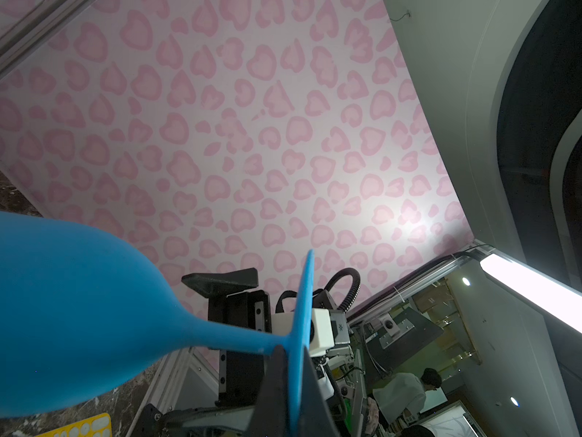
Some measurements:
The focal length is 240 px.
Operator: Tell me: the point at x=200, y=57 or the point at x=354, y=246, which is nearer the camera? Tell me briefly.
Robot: The point at x=200, y=57 is closest.
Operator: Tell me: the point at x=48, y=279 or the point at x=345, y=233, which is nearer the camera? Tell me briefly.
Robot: The point at x=48, y=279 is closest.
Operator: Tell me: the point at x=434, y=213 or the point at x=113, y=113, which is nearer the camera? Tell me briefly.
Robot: The point at x=113, y=113 is closest.
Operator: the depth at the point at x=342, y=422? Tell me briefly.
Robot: Its depth is about 0.401 metres.
